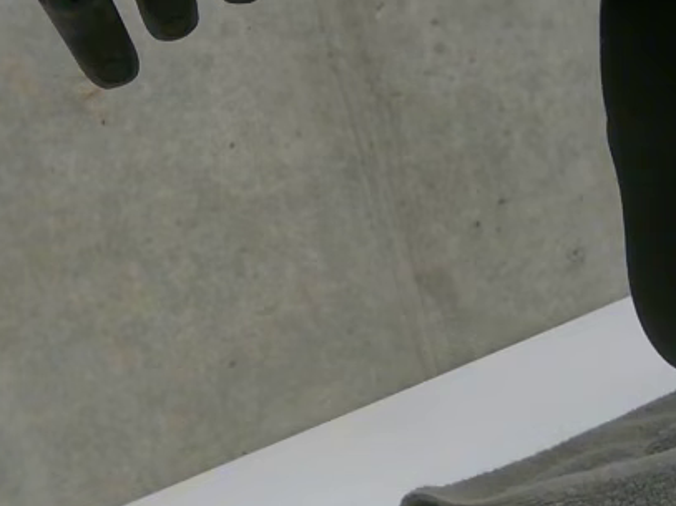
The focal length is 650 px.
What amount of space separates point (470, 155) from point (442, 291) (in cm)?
15.8

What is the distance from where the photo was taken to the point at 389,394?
743 millimetres

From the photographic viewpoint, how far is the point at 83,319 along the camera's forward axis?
0.661 meters

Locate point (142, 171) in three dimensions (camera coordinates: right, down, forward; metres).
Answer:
(-0.193, -0.081, 0.653)

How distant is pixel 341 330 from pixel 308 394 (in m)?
0.078

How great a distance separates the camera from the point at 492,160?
2.410 ft

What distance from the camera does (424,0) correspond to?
693mm

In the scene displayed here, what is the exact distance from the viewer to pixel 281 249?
2.279 ft

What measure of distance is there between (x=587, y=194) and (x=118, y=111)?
53.2 cm

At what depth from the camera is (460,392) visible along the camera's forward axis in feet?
2.296

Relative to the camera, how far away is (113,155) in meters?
0.646

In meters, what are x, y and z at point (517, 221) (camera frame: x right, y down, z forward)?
(0.210, -0.037, 0.752)

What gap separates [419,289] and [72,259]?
0.364 m

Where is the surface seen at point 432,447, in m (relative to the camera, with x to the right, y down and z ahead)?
(0.090, 0.184, 0.616)

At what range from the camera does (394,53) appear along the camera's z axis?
69.4cm

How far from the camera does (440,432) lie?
2.090 feet

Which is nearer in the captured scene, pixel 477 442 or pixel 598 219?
pixel 477 442

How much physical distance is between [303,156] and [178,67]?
0.151m

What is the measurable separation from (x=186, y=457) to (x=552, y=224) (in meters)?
0.488
